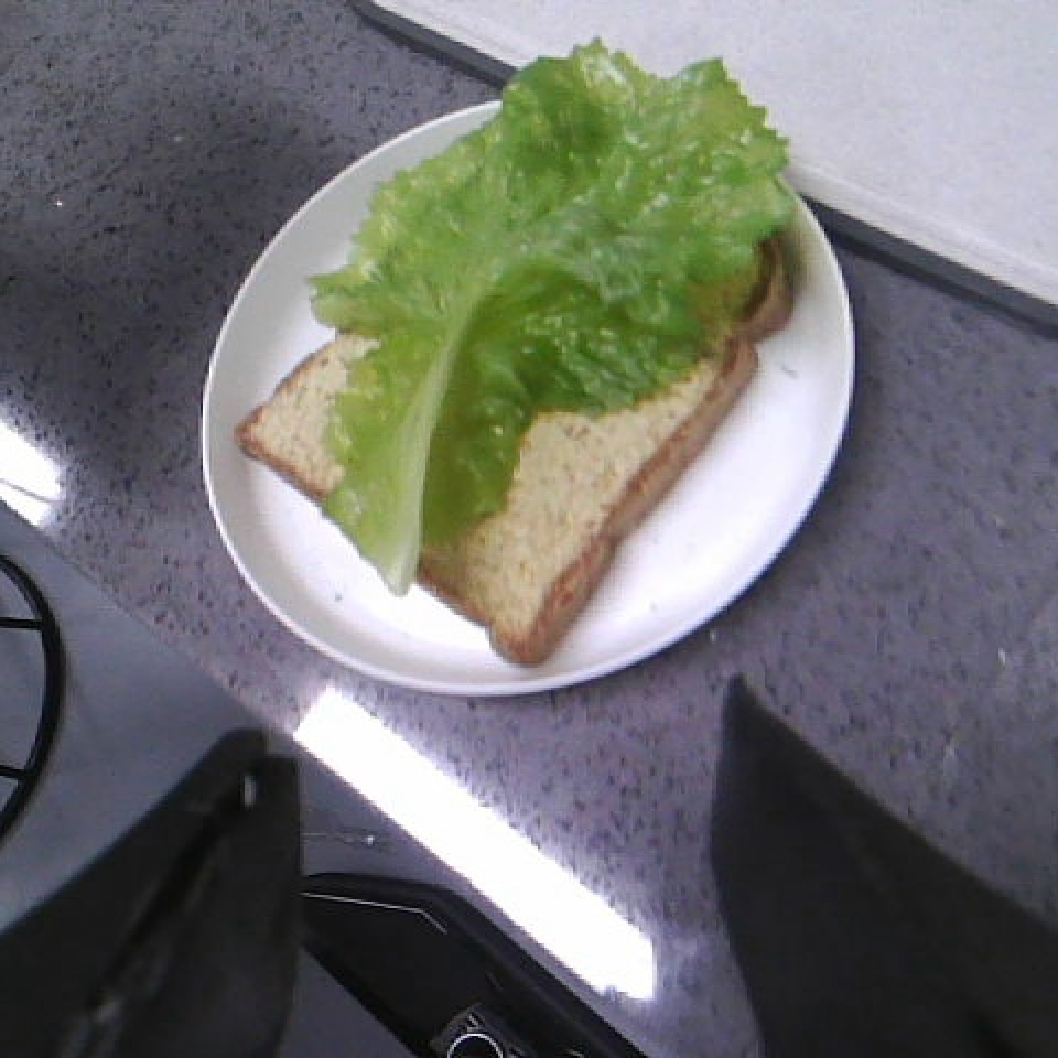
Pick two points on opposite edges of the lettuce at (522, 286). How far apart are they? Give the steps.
Real size ≈ 13.9 cm
Endpoints: (328, 444), (749, 102)
Size in the image = √((749 - 328)² + (444 - 102)²) = 542 px
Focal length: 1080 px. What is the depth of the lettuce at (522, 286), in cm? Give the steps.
Distance from the camera = focal length · real size / size in the image = 1080 · 13.9 / 542 = 27.7 cm
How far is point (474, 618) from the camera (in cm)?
28.0
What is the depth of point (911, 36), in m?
0.319
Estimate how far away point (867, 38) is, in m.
0.323
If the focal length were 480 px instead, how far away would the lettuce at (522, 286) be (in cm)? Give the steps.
Distance from the camera = focal length · real size / size in the image = 480 · 13.9 / 542 = 12.3 cm
